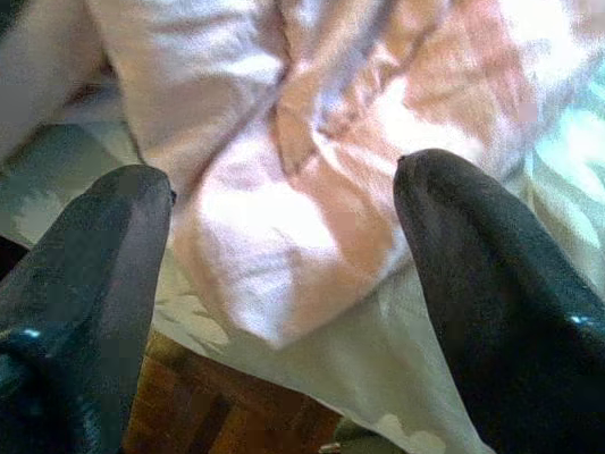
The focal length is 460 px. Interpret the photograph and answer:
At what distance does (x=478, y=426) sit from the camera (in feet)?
0.245

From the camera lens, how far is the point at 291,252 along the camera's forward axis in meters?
0.128

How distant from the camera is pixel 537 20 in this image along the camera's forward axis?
105mm

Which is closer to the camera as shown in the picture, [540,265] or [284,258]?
[540,265]

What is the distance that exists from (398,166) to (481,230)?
0.043 meters

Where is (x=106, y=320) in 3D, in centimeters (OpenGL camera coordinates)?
(-2.7, -1.3, -6.2)

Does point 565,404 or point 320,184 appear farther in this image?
point 320,184

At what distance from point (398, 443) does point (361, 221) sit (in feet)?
0.271

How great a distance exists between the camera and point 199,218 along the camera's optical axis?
0.129 meters

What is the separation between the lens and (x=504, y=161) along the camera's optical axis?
4.76 inches

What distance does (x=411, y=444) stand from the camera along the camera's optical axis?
0.155 m

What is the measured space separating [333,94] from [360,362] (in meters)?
0.084

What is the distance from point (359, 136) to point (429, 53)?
0.090 ft

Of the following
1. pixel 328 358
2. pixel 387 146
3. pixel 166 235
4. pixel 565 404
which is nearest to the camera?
pixel 565 404

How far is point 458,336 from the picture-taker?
78 mm

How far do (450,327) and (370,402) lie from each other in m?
0.080

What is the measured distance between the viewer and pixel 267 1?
10.7 centimetres

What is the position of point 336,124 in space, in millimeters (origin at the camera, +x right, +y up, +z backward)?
(9, 29, -127)

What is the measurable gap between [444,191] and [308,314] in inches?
2.45

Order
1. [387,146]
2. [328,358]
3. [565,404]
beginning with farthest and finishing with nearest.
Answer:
[328,358]
[387,146]
[565,404]

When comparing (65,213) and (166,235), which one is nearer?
(65,213)

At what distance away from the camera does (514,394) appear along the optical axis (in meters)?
0.066

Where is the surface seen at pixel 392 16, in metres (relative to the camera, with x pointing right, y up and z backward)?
(0.022, 0.053, -0.113)
